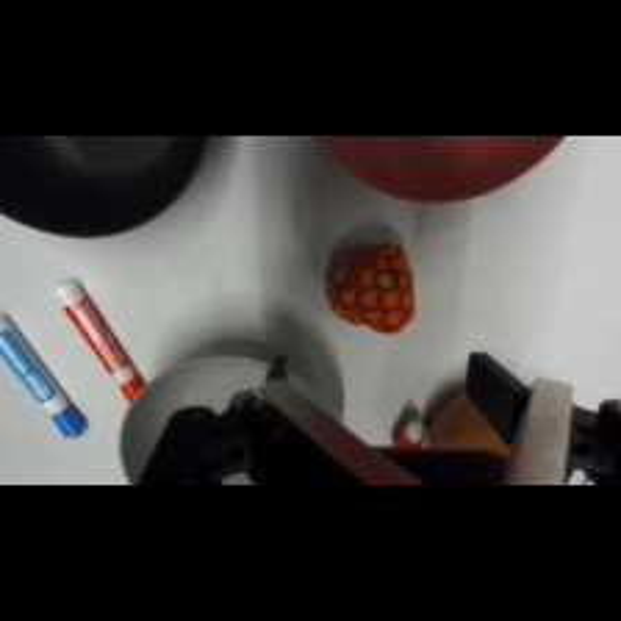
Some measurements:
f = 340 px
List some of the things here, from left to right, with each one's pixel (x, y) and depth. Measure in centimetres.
1. blue marker: [15, 350]; 27.8 cm
2. black bowl: [84, 187]; 24.1 cm
3. red marker: [84, 314]; 26.9 cm
4. orange patterned beanbag: [372, 286]; 21.9 cm
5. red bowl: [408, 167]; 23.4 cm
6. small red white object: [414, 436]; 29.1 cm

